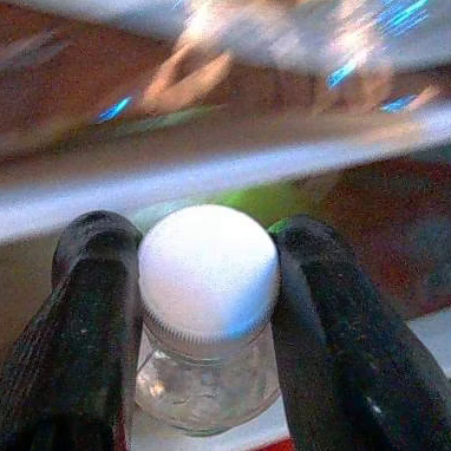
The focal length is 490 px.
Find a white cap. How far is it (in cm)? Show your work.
Pixel: (207, 259)
Edges: (208, 206), (208, 357)
Size in pixels = 357 − 206 = 151 px
Actual size ≈ 2.9 cm
Depth = focal length × actual size / size in pixels = 490 × 2.9 / 151 = 9.4 cm
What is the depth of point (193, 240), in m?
0.09
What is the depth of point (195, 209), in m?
0.09
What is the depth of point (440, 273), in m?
0.35
